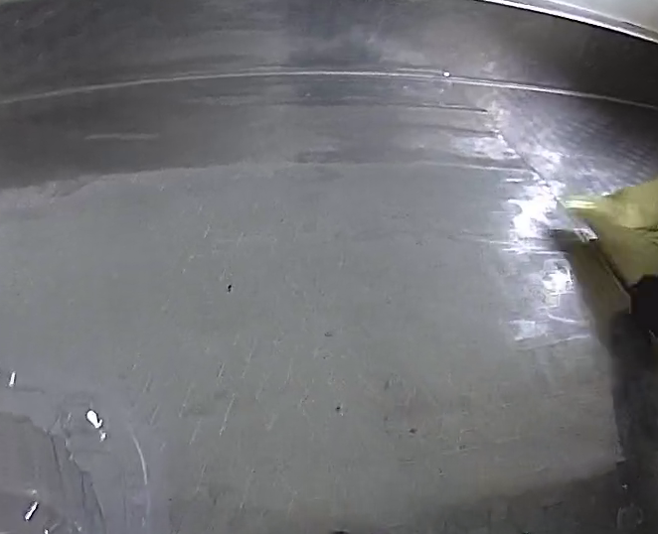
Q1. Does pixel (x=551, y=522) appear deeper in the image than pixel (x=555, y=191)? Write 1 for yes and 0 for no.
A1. 0

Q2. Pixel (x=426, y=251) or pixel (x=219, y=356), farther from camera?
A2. Pixel (x=426, y=251).

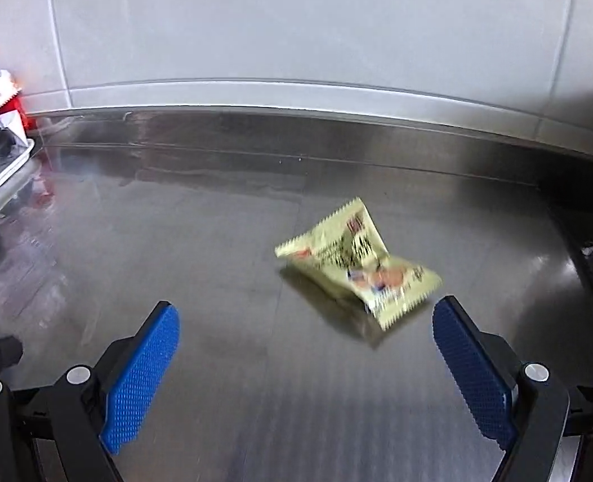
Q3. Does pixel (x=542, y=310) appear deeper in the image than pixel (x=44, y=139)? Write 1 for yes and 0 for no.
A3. 0

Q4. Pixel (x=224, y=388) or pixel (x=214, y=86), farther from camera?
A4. Pixel (x=214, y=86).

